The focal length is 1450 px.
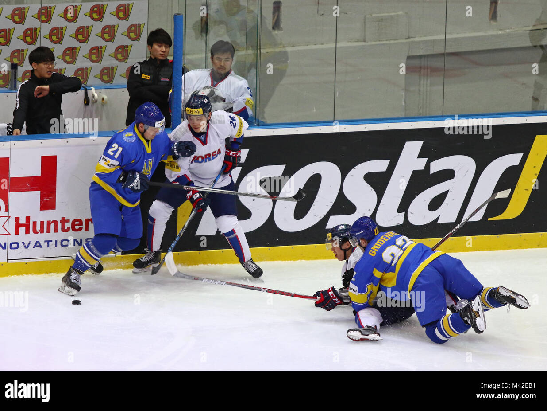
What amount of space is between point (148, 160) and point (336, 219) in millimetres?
2271

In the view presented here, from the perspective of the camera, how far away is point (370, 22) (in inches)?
551

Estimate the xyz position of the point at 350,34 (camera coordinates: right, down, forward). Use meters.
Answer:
(0.71, -1.56, 13.31)

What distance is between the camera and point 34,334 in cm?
797

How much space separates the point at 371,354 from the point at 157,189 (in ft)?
11.0

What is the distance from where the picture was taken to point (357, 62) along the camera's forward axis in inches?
503

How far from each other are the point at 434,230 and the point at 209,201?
7.18 feet

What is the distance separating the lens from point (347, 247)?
27.5ft

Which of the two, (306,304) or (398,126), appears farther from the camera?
(398,126)

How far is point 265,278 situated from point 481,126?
239cm

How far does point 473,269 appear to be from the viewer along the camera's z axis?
35.4ft

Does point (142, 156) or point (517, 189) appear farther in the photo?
point (517, 189)

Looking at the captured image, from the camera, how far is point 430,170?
11.4 m

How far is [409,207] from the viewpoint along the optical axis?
37.5ft

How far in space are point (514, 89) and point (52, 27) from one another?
6415 mm

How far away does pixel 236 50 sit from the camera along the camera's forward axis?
437 inches

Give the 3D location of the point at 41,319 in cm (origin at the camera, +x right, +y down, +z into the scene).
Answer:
(-135, 66, 847)

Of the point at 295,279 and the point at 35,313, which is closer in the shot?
the point at 35,313

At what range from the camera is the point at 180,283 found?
33.0 feet

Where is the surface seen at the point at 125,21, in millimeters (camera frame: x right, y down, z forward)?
(-1701, -2110, 16668)
